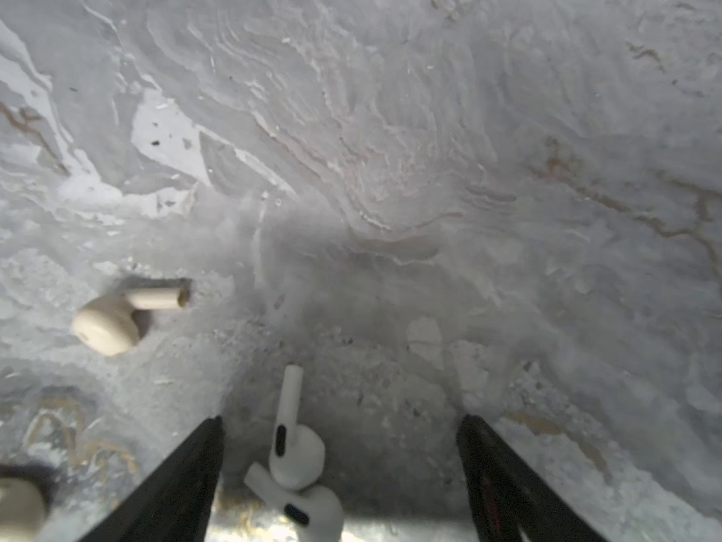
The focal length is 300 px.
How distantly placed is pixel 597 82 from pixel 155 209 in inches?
6.26

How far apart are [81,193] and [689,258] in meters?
0.21

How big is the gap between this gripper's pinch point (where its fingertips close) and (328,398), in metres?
0.01

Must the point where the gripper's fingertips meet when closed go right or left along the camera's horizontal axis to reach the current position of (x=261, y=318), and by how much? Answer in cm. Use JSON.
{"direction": "left", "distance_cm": 2.6}

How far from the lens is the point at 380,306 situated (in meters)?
0.10

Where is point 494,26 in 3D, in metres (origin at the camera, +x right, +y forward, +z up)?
(0.047, 0.109, 0.081)

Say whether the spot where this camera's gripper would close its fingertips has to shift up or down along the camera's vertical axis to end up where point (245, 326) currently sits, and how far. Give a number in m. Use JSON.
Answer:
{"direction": "up", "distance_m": 0.031}

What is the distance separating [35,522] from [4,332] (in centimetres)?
5.7

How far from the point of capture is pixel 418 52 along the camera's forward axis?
10.6cm

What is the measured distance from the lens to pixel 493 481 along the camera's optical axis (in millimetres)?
81

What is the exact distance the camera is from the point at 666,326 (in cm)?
10.8

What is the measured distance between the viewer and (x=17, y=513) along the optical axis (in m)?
0.08

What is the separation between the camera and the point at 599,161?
0.11m

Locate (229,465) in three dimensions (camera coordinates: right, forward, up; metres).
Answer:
(-0.043, 0.097, -0.059)

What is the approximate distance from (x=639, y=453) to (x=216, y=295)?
0.15m

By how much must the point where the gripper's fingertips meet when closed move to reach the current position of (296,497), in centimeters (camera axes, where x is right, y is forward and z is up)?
(-1.2, -0.4, -1.6)

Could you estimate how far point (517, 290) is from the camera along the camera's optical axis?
4.14 inches

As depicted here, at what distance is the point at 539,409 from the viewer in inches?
4.10

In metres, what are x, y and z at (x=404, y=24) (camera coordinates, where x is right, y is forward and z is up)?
(0.015, 0.107, 0.082)

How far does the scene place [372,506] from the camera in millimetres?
99

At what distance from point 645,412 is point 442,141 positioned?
0.350 feet

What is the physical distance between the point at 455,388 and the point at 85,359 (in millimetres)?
123

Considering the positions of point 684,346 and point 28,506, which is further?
point 684,346
